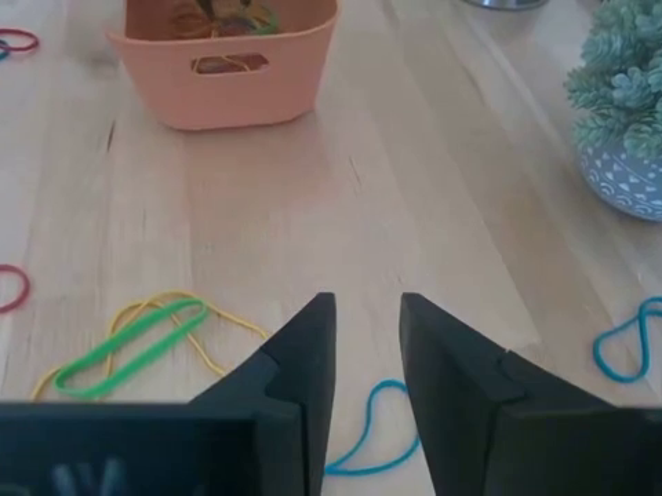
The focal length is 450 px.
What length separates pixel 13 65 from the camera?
1.136ft

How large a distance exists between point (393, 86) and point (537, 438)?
35.5 centimetres

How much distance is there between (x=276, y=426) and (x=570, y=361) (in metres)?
0.25

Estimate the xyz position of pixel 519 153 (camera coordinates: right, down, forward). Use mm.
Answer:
(141, -71, 338)

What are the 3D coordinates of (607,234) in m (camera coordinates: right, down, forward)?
(0.185, -0.009, 0.301)

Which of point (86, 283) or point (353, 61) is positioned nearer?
point (86, 283)

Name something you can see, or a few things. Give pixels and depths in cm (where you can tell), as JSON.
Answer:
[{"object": "green band", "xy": [146, 343]}, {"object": "bin", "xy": [222, 69], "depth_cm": 27.7}]

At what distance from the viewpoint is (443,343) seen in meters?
0.08

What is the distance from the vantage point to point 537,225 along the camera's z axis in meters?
0.30

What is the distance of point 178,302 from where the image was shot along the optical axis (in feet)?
0.81

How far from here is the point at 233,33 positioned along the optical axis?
375mm

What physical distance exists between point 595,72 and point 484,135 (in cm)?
9.2

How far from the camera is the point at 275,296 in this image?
10.03 inches

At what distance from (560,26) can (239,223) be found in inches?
15.15

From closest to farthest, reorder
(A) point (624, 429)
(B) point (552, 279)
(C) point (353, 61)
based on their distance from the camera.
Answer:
1. (A) point (624, 429)
2. (B) point (552, 279)
3. (C) point (353, 61)

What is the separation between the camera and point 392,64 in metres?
0.39

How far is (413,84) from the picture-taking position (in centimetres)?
37.3

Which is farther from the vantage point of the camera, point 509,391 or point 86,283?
point 86,283
